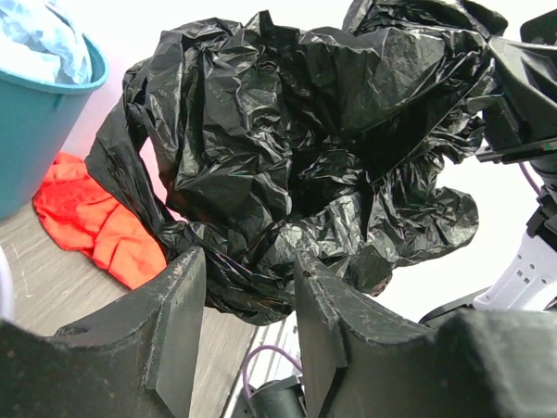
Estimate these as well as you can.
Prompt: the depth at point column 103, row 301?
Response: About 59.2 centimeters

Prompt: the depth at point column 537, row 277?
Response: About 43.3 centimeters

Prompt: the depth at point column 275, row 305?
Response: About 17.8 centimeters

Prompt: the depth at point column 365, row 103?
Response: About 19.4 centimeters

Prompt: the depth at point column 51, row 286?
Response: About 55.5 centimeters

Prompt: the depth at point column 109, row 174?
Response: About 19.1 centimeters

